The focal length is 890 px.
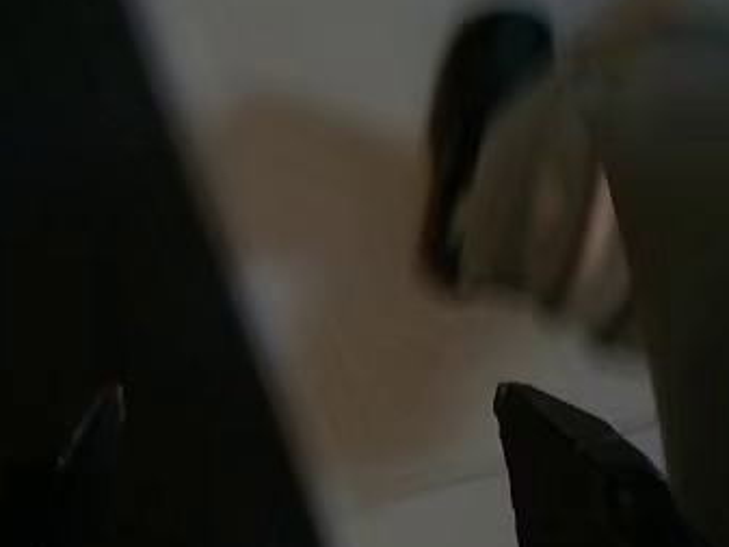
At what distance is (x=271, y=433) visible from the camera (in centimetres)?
64.0

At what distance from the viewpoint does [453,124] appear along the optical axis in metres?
0.60

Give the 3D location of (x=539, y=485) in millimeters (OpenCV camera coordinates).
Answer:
(20, 24, 102)

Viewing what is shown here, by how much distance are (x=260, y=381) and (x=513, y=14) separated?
30.0cm

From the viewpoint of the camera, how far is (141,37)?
22.46 inches

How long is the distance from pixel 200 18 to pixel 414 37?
13.9 centimetres

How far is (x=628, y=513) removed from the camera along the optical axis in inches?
3.28

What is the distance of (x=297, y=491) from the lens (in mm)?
654

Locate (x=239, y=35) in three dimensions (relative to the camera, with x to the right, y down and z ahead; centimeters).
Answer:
(-8.2, -15.5, 57.8)

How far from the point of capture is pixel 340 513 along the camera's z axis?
2.189ft

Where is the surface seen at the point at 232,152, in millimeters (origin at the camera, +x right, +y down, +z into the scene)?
(-89, -82, 593)

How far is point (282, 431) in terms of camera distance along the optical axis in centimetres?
64.3

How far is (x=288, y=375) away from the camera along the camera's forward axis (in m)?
0.64

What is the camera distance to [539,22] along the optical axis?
0.58 m
